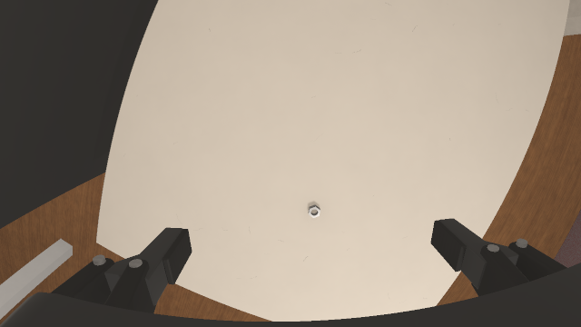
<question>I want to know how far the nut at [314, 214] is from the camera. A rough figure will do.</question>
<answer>428 mm.</answer>
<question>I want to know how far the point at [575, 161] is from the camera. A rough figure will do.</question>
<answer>1248 mm.</answer>
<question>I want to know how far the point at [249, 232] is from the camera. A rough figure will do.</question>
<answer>443 mm.</answer>
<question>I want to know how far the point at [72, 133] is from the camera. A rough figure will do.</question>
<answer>511 mm.</answer>
